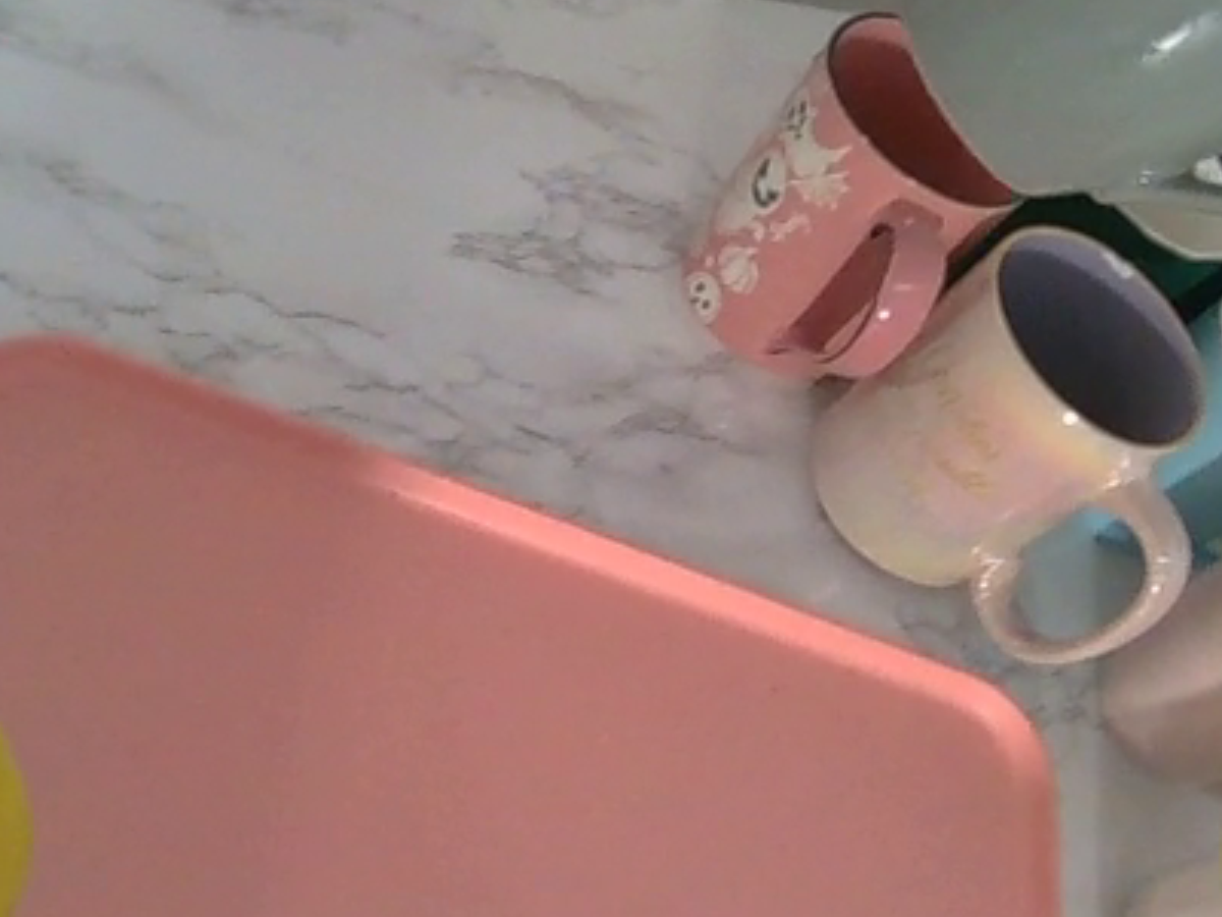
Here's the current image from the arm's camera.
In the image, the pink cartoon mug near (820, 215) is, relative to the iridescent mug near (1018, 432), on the left.
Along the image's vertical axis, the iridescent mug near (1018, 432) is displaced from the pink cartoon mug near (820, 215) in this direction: down.
